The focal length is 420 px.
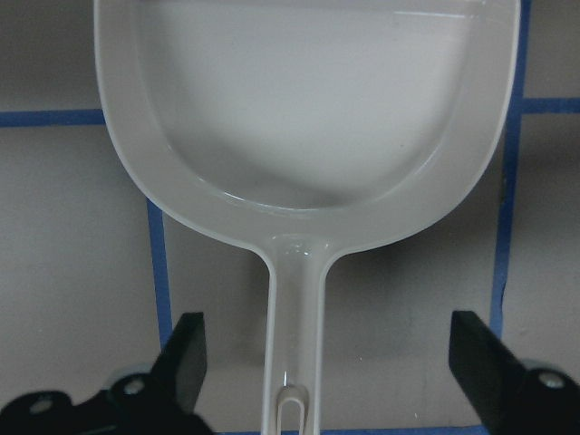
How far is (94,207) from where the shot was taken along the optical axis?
0.877 ft

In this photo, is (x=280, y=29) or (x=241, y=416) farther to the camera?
(x=241, y=416)

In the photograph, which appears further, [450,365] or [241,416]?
[241,416]

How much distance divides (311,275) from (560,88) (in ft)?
0.632

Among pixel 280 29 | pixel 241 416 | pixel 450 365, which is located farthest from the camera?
pixel 241 416

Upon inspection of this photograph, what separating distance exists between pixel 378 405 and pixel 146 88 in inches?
10.27

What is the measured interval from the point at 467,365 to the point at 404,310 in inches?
6.17

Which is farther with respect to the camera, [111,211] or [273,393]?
[111,211]

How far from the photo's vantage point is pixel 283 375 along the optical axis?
217mm

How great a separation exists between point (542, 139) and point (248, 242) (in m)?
0.194

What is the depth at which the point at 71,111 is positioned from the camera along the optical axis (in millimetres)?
255

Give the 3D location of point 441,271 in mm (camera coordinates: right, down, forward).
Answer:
(96, 37, 282)

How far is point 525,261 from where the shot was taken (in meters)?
0.282

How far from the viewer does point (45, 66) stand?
0.250 meters

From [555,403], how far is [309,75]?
20.8 centimetres

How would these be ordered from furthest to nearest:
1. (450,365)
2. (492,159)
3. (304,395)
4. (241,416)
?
(241,416) > (492,159) > (304,395) > (450,365)

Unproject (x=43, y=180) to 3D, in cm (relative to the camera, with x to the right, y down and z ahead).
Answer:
(-15.8, -2.2, 26.3)

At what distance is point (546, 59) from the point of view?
0.256 meters

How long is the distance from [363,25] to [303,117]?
0.206ft

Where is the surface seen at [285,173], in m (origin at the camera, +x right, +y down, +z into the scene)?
(-0.007, -0.026, 0.262)

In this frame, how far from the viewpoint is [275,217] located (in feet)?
0.857

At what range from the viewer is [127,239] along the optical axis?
27.2cm

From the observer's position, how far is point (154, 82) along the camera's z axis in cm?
24.9
